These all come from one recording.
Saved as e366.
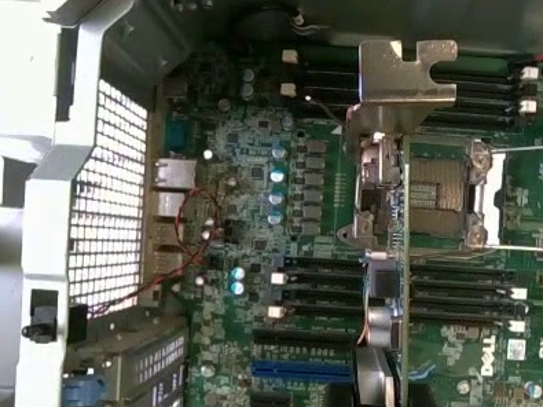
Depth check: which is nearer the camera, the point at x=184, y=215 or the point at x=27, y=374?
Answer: the point at x=27, y=374
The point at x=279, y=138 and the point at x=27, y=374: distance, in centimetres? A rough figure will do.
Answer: 20 centimetres
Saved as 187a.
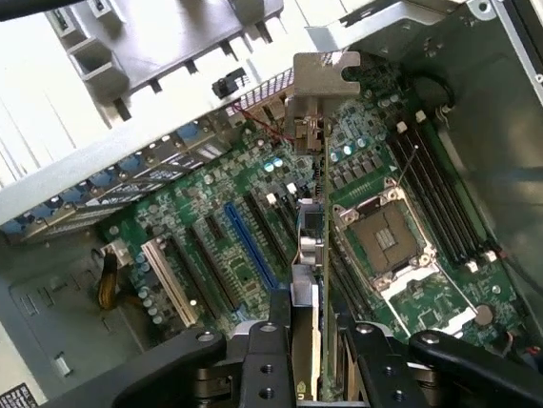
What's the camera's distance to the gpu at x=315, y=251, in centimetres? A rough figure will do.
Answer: 15 centimetres
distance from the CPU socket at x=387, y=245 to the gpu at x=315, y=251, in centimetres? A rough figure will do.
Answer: 22 centimetres
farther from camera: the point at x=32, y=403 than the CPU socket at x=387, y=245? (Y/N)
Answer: N
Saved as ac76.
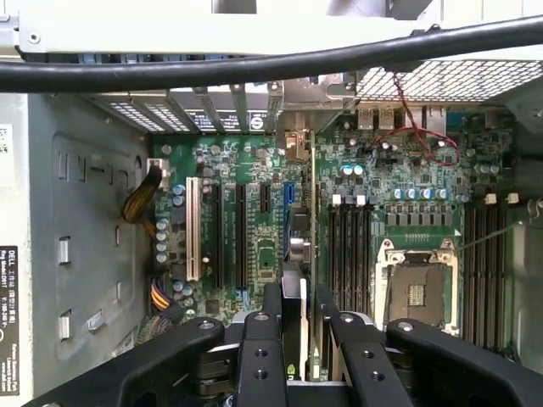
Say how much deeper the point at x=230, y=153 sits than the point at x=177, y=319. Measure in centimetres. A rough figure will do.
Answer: 6 centimetres
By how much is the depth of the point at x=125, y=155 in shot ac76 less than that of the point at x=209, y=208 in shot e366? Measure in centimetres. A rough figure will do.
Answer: 11 centimetres
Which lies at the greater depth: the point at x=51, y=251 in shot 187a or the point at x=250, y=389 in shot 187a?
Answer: the point at x=51, y=251 in shot 187a
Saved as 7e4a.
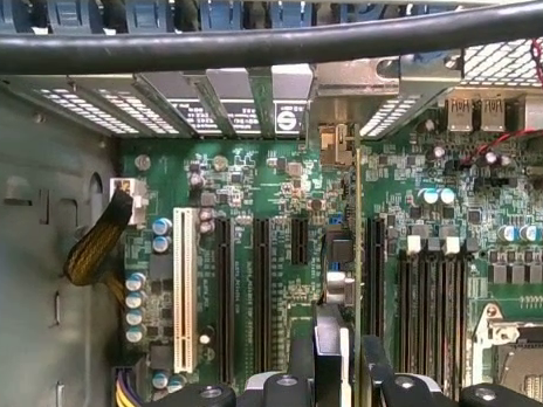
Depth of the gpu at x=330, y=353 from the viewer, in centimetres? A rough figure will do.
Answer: 13 centimetres
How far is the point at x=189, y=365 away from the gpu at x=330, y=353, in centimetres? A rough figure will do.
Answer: 13 centimetres
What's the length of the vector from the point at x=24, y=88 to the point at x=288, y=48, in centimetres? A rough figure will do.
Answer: 11 centimetres
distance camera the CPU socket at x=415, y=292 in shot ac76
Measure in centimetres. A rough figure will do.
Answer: 30 centimetres
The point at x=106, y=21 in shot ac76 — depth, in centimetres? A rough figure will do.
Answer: 13 centimetres
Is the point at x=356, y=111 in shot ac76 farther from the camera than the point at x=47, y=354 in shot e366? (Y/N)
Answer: Y
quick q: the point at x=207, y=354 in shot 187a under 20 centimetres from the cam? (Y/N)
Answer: Y
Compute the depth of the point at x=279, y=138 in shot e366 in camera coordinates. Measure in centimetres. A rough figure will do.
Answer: 35 centimetres
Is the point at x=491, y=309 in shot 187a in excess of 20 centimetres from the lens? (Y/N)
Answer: Y
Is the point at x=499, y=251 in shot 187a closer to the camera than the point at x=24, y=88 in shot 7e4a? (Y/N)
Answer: N
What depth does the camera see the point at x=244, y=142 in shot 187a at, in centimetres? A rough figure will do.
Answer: 35 centimetres
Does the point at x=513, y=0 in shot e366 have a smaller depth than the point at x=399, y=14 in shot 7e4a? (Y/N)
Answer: N
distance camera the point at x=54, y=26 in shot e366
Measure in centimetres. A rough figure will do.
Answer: 23 centimetres
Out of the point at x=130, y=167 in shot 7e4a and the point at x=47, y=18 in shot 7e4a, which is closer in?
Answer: the point at x=47, y=18 in shot 7e4a
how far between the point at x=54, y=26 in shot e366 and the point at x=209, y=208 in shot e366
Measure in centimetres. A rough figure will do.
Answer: 15 centimetres
